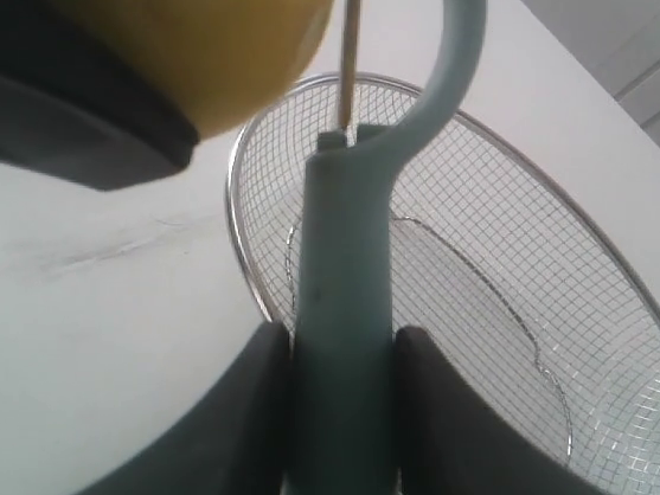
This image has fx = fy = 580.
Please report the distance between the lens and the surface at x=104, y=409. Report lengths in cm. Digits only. 27.2
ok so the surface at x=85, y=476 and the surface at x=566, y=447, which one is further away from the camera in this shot surface at x=566, y=447
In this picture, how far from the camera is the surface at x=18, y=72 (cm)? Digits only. 6.3
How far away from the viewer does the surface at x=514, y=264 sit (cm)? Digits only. 40.2
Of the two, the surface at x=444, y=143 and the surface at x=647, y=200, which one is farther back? surface at x=647, y=200
